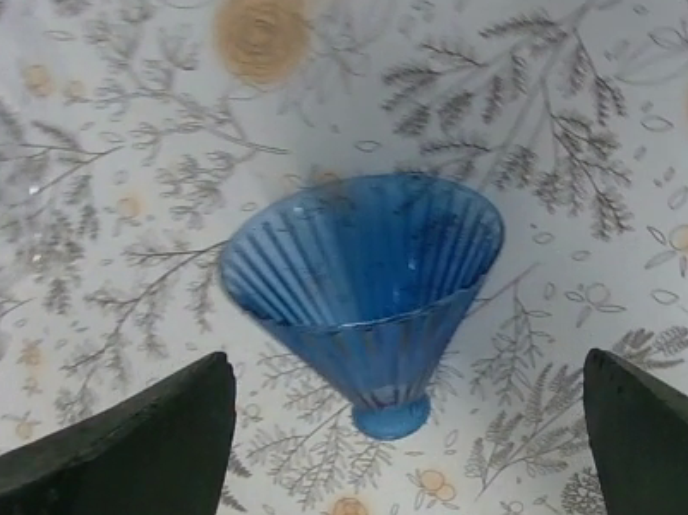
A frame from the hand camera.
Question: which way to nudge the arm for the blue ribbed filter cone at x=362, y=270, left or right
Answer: Left.

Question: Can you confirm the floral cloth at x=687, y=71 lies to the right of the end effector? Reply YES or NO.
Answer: YES.

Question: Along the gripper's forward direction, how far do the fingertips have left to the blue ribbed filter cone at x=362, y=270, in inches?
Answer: Roughly 3.7 inches ahead of the tips.

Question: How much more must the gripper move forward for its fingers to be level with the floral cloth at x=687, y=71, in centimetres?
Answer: The floral cloth at x=687, y=71: 12.3 centimetres.

